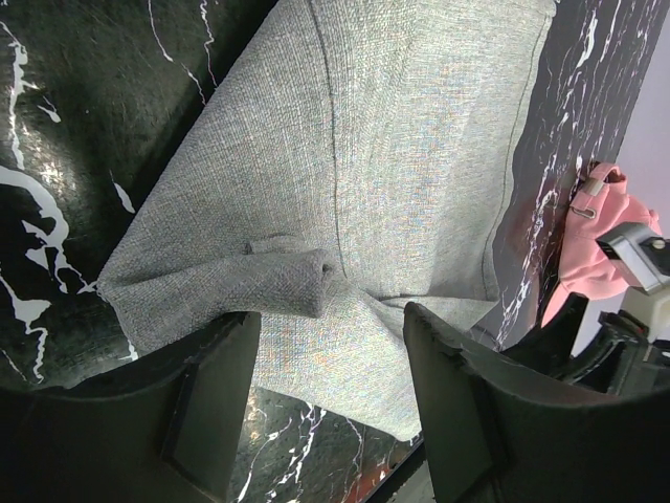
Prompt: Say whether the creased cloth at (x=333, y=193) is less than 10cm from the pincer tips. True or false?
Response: true

